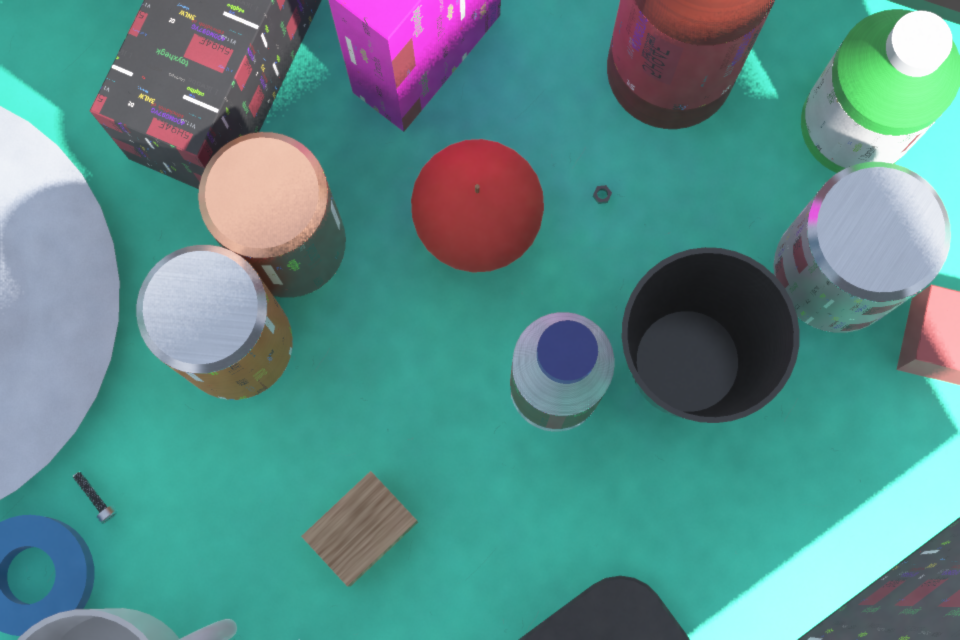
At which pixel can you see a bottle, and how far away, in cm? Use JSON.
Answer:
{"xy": [881, 89], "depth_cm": 85.1}

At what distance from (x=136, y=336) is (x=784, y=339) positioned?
0.368 metres

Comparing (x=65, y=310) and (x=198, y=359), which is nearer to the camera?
(x=198, y=359)

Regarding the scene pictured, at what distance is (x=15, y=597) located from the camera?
3.037ft

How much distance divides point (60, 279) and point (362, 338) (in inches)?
6.94

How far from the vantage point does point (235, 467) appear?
0.939 metres

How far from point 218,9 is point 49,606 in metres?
0.338

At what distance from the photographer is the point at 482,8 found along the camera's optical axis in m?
0.932

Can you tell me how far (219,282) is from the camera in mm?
832

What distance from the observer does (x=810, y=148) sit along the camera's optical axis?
0.965 metres

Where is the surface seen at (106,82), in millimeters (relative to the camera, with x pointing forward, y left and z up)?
(873, 198, 126)

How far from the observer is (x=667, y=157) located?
38.13 inches

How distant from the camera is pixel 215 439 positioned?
94.2cm

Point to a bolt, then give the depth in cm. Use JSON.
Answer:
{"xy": [95, 499], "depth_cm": 92.8}

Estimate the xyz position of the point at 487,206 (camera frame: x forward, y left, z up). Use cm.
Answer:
(89.4, -0.4, 6.1)

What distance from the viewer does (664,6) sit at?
0.793 metres

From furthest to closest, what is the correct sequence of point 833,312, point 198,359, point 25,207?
point 25,207 → point 833,312 → point 198,359

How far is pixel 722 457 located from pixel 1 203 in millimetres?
441
